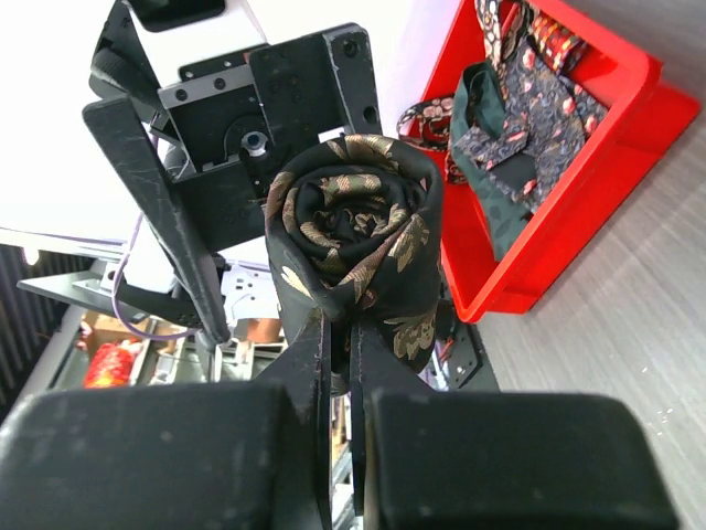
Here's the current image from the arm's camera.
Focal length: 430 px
Input: Which one is less deep in the scene, the surface at (519, 303) or the surface at (442, 287)?
Output: surface at (519, 303)
Input: How much more distant from the viewpoint is the surface at (42, 310) than the surface at (533, 86)? Measure in m. Just the number.
Output: 3.252
Input: Determine the distance from the surface at (519, 303) to the surface at (612, 38). Measure in m. Just the number.
Output: 0.258
Input: Range to the surface at (295, 64)? Measure in m. Just the number.
Output: 0.221
Input: Could you estimate how far the surface at (563, 44) is from the camera? Measure in m. Just the number.
Output: 0.452
Input: What's the depth to the surface at (612, 38)? Measure in m. Just the number.
Output: 0.328
Input: how far the surface at (533, 86) from the surface at (42, 310)
Measure in m. Just the number.
Output: 4.438
Input: The surface at (563, 44) is how far from the surface at (442, 287)? Measure in m. Just the number.
Output: 0.341
